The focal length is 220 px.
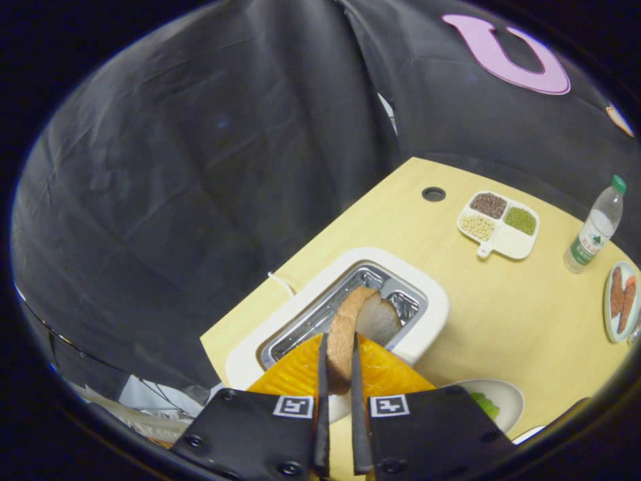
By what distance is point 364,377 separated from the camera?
8.3 centimetres

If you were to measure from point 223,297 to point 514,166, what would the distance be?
0.990 meters

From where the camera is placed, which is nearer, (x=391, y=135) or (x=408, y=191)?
(x=408, y=191)

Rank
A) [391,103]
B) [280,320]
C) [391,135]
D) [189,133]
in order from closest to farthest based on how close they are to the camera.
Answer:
[280,320] → [189,133] → [391,103] → [391,135]

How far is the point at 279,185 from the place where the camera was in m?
0.613

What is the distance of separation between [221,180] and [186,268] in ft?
1.035

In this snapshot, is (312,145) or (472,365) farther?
(312,145)

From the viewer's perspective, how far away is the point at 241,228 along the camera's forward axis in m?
0.627

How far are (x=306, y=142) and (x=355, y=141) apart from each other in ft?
0.470

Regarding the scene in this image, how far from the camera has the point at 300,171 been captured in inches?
24.29

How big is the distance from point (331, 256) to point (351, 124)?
0.443m

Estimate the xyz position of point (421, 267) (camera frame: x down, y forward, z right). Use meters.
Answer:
(0.050, 0.333, 0.164)

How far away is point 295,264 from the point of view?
0.455m

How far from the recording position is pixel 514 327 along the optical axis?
195 millimetres

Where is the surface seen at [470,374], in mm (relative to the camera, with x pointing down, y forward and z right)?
(199, 187, 190)

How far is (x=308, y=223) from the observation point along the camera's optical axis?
0.725 m

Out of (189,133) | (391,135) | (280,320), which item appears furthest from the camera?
(391,135)

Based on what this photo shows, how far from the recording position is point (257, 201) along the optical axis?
609mm

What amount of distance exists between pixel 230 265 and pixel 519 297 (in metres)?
0.732

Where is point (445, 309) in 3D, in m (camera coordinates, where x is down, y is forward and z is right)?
(0.056, 0.132, 0.087)

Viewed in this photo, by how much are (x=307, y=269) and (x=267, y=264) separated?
1.110ft

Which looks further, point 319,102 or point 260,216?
point 260,216

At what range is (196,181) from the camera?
0.492 m
